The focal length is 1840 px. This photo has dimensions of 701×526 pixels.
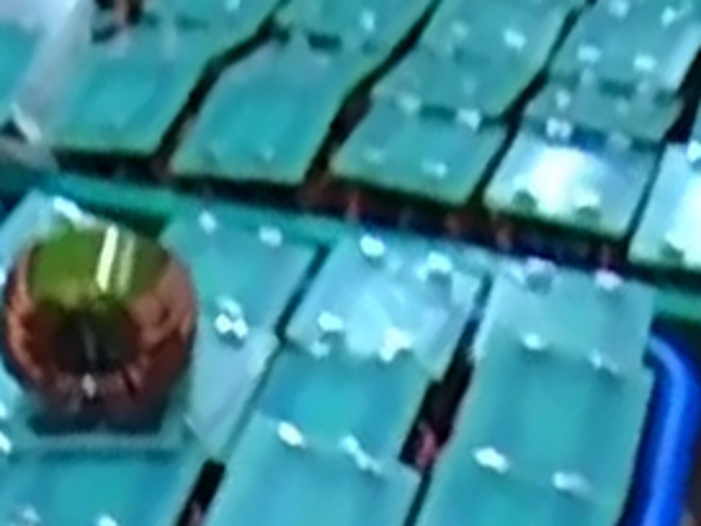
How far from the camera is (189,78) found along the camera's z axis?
65.7cm

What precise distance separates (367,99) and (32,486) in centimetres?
23.0

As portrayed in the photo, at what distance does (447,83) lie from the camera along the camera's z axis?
0.65 meters

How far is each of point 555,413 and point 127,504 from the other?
0.11 m

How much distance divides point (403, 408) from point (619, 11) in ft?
0.89

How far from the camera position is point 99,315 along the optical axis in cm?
46.1

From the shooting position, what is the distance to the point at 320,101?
2.068 feet

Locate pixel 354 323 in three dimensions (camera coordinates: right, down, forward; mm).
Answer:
(1, 17, 520)

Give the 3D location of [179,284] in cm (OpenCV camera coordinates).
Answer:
(-4.4, 0.6, 47.4)

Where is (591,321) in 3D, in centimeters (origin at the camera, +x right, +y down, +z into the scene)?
(6.9, 1.7, 52.8)

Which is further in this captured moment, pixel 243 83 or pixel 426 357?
pixel 243 83

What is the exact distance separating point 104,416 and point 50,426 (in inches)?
0.58

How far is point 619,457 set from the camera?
1.539 feet

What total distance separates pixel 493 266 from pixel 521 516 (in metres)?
0.12

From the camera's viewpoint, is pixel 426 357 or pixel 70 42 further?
pixel 70 42

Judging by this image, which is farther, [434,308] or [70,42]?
[70,42]

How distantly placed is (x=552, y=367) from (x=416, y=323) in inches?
1.87

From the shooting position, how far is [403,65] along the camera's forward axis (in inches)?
26.28

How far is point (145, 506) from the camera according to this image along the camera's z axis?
1.542 feet

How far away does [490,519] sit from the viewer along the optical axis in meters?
0.45

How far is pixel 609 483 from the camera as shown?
462 mm
